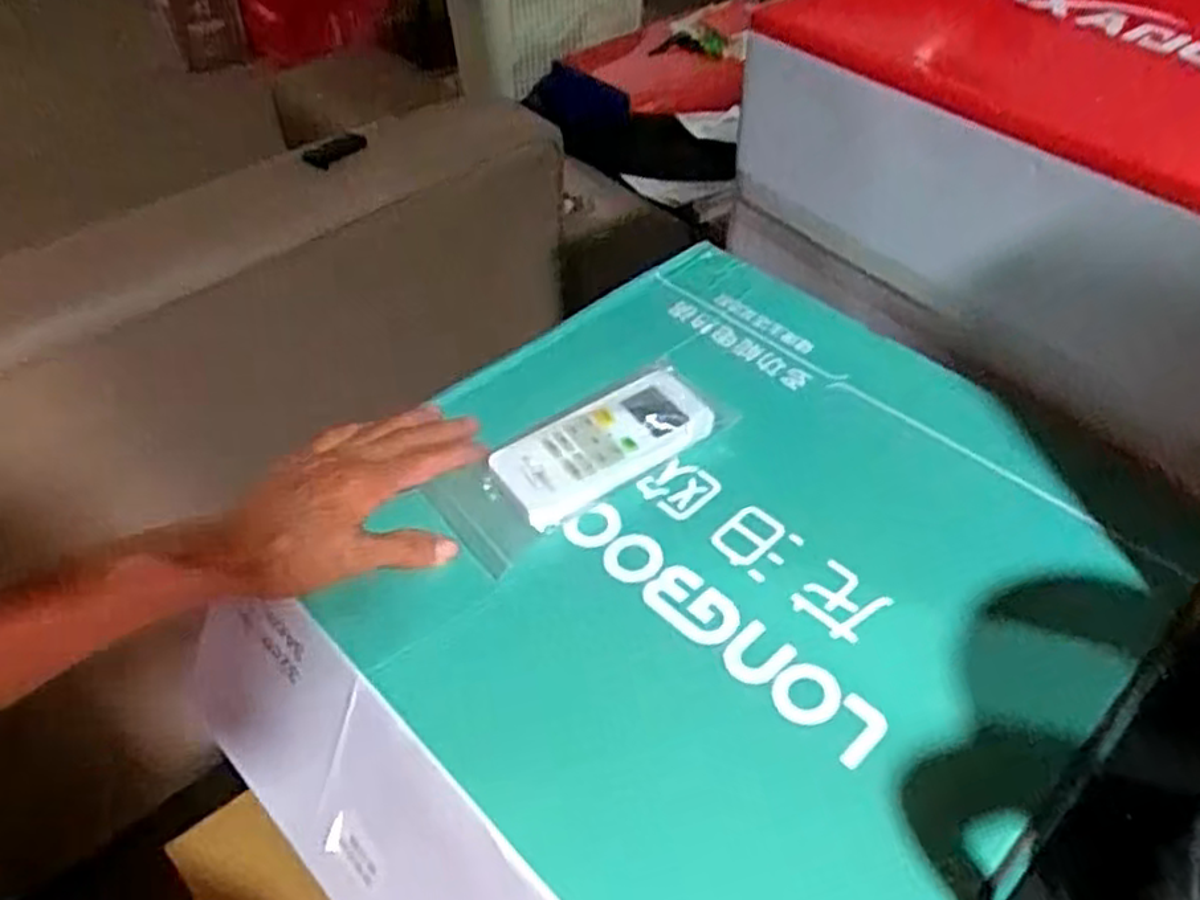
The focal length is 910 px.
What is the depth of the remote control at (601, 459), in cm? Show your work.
Opposite edges: (512, 496), (692, 390)
Actual size parallel to the image plane ≈ 12.0 cm
Size in pixels = sqrt((692 - 512)^2 + (496 - 390)^2) = 209 px
Distance from the camera = focal length * actual size / size in pixels = 910 * 12.0 / 209 = 52.2 cm
